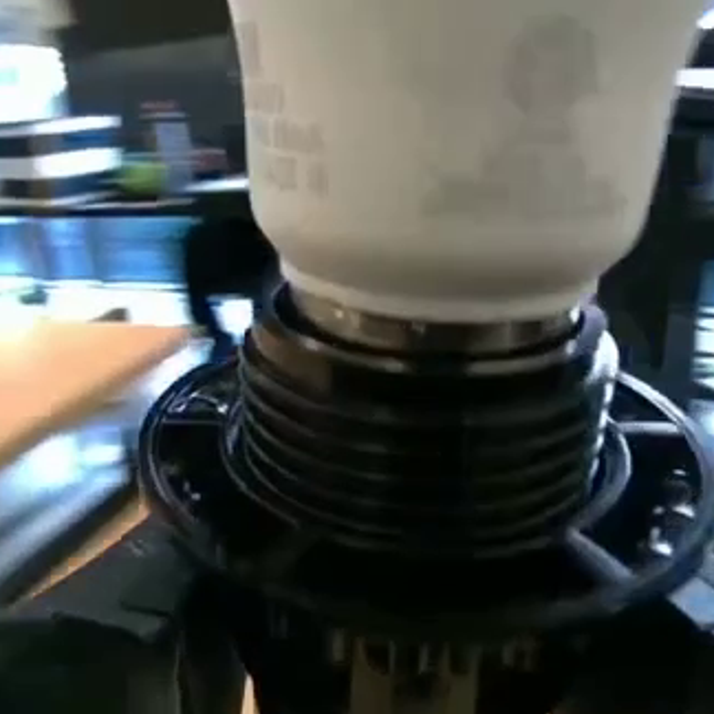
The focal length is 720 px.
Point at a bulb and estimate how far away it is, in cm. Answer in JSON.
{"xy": [461, 78], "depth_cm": 5.4}
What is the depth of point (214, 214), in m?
2.134
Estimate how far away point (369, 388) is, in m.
0.065
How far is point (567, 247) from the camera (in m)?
0.062
